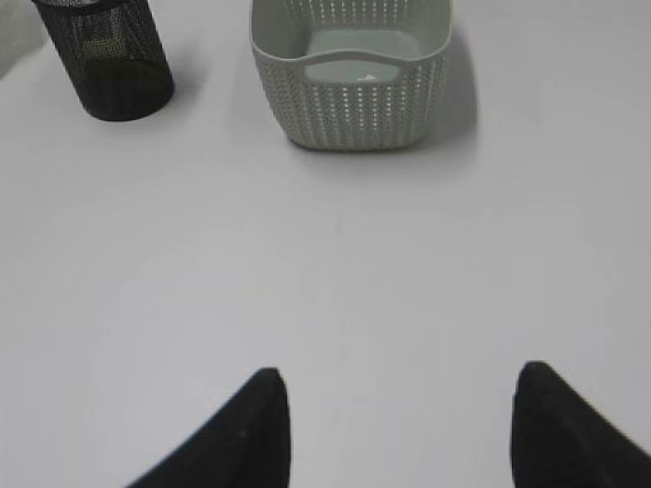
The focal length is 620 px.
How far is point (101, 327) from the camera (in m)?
0.39
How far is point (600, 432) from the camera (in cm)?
9.2
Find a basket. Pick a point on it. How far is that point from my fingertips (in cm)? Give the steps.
Where the fingertips would meet: at (405, 414), depth ≈ 12.1 cm
Basket: at (345, 102), depth ≈ 44.3 cm
Forward = object depth - fingertip depth = 44.3 - 12.1 = 32.2 cm
Right of the fingertips ≈ -4.5 cm
Down from the fingertips ≈ -15.3 cm
Straight-line distance = √(forward² + right² + down²) = √(32.2² + (-4.5)² + (-15.3)²) = 35.9 cm
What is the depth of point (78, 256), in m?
0.42
